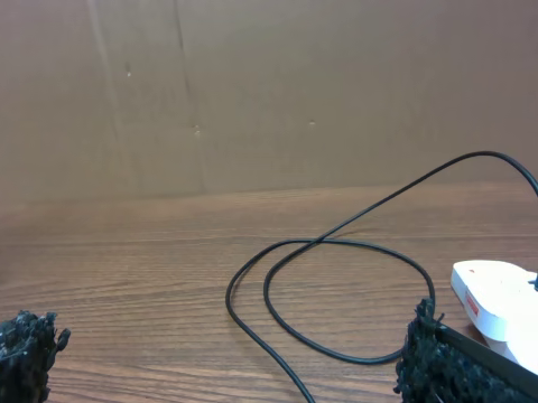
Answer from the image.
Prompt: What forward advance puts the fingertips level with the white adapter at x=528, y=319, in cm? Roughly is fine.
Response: About 13 cm, forward only.

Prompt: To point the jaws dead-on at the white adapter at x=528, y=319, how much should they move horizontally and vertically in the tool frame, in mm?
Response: The gripper should go 216 mm to the right and 118 mm down.

